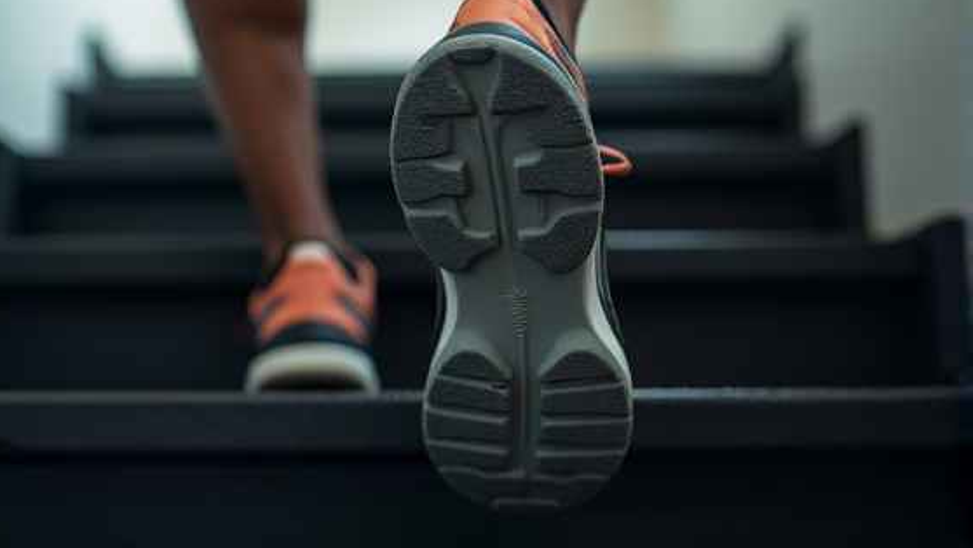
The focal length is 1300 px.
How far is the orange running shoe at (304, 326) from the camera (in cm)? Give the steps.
Opposite edges: (311, 239), (311, 388)
True size parallel to the image plane ≈ 11.8 cm
Size in pixels = 388 - 239 = 149 px
Depth = focal length · true size / size in pixels = 1300 · 11.8 / 149 = 103.0 cm
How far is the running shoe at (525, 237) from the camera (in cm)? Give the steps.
Opposite edges: (483, 23), (544, 507)
True size parallel to the image plane ≈ 27.0 cm
Size in pixels = √((544 - 483)² + (507 - 23)²) = 488 px
Depth = focal length · true size / size in pixels = 1300 · 27.0 / 488 = 71.9 cm
